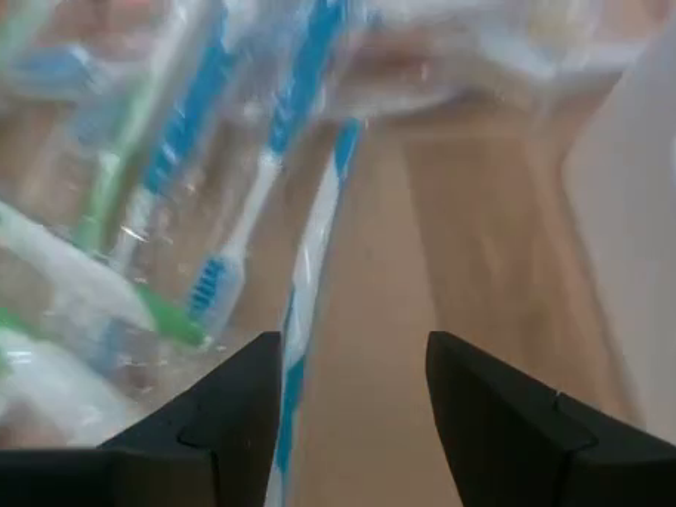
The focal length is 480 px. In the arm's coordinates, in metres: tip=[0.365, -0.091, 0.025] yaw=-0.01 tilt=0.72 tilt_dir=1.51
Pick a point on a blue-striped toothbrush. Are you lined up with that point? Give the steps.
Blue-striped toothbrush: pixel (308, 297)
Where the gripper would land if lowered vertically: (346, 378)
Error right in the image ≈ -0.012 m
Error up in the image ≈ 0.024 m
Image right, in the arm's axes = (cos(yaw), sin(yaw)) = (cos(-0.01), sin(-0.01)) = (1.000, -0.010)
Image up, in the arm's axes = (-sin(yaw), cos(yaw)) = (0.010, 1.000)
Move = error right · image right + error up · image up = -0.012 · (1.000, -0.010) + 0.024 · (0.010, 1.000) = (-0.012, 0.024) m
New position = tip + move = (0.365, -0.091) + (-0.012, 0.024) = (0.353, -0.067) m
Distance to move = √((-0.012)² + 0.024²) = 0.027 m
Lined up (within 0.02 m)? 0.027 ≥ 0.02, so no
